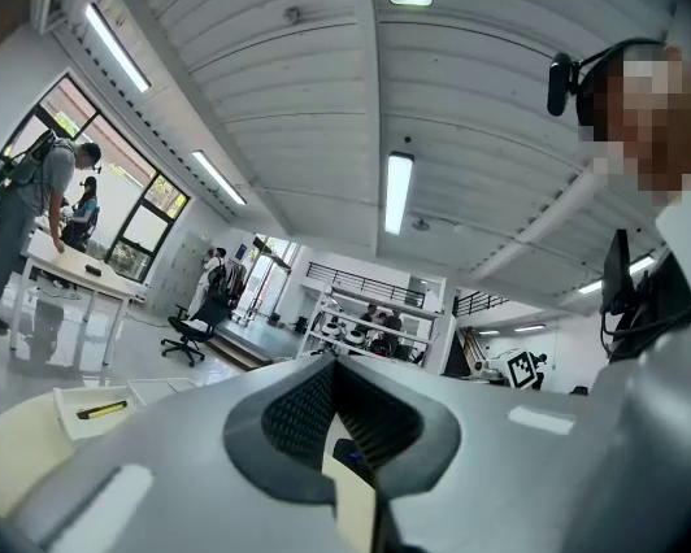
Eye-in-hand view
**Question:** Judge whether the surface at (283,294) lies more than 4 m away from the camera. Answer yes or no.
**Answer:** yes

**Question:** Judge whether the surface at (278,197) lies more than 5 m away from the camera. Answer yes or no.
**Answer:** no

**Question:** Judge whether the surface at (516,244) lies more than 1 m away from the camera. Answer yes or no.
**Answer:** yes

**Question:** Judge whether the surface at (438,212) lies more than 3.3 m away from the camera. Answer yes or no.
**Answer:** no

**Question:** Judge whether the surface at (466,256) lies more than 6 m away from the camera. Answer yes or no.
**Answer:** no

**Question:** Judge whether the surface at (420,94) lies more than 2 m away from the camera. Answer yes or no.
**Answer:** no

**Question:** How far does the camera sit from the surface at (257,151)?
**Answer:** around 2.11 m

